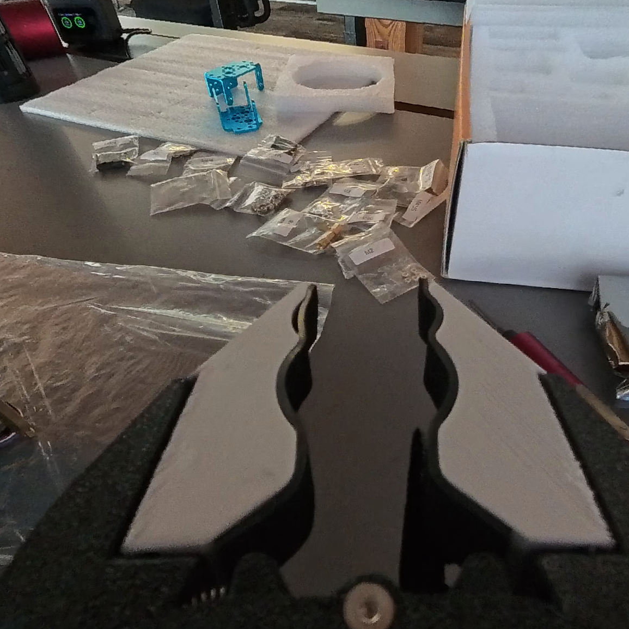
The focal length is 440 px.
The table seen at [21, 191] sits 392 millimeters from the camera.
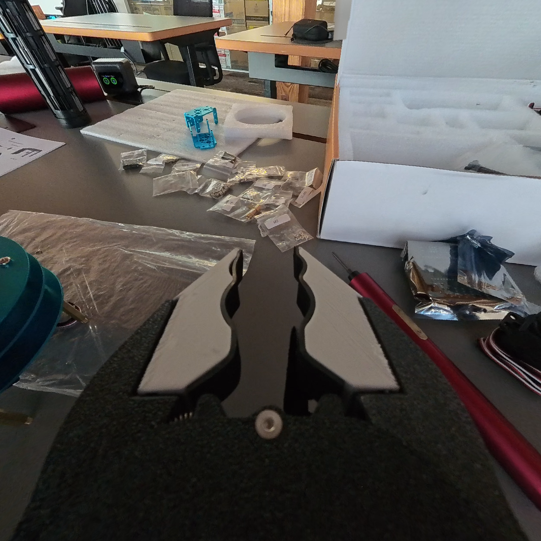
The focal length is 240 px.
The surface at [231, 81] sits 3477 millimeters from the camera.
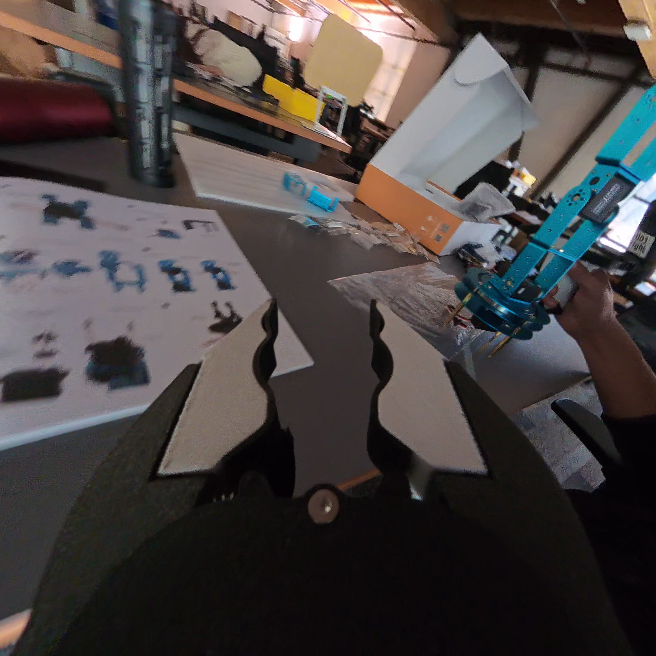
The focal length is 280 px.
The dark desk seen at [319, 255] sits 412 millimeters from the camera.
